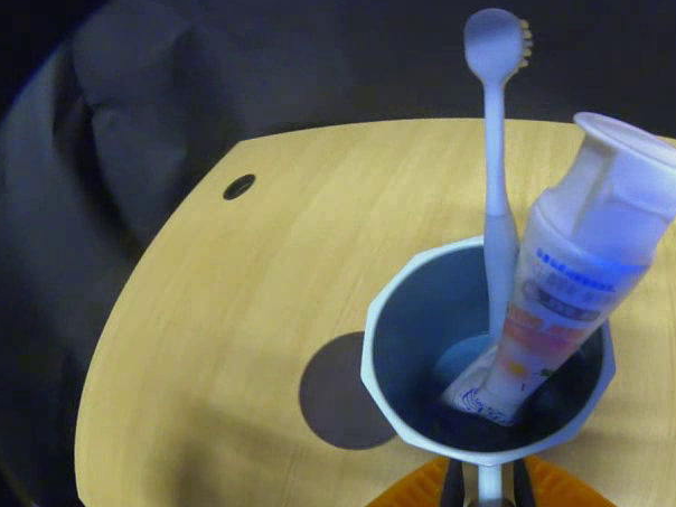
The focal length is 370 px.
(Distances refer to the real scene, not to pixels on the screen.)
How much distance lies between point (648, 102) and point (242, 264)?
1.551 feet

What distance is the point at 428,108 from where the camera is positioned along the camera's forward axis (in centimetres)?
41.5

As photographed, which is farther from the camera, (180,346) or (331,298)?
(180,346)

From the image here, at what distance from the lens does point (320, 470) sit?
21.1cm

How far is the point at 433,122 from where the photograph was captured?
0.416 meters

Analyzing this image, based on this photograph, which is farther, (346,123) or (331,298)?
(346,123)

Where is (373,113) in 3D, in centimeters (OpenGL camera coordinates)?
(3.2, 22.3, -47.3)

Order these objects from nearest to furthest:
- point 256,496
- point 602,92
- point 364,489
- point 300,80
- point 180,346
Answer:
point 364,489, point 256,496, point 602,92, point 180,346, point 300,80

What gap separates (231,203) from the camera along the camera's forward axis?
0.502 meters

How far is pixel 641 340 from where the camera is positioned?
0.161 m

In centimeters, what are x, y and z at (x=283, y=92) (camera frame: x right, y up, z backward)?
(-11.1, 28.4, -51.5)

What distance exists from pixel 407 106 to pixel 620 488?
0.495m

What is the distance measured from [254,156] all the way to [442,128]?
0.322 meters

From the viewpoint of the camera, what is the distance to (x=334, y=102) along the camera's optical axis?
0.487 meters

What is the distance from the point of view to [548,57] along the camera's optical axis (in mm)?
267

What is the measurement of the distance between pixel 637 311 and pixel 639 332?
1.9cm

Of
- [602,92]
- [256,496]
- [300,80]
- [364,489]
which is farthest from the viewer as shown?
[300,80]

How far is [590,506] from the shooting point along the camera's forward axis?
58mm

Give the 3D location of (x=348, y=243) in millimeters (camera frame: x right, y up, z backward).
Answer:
(10, 10, -334)

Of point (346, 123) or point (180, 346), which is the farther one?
point (346, 123)

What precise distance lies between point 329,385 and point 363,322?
0.197 feet

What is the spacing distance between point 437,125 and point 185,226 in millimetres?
402

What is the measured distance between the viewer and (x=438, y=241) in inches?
11.35
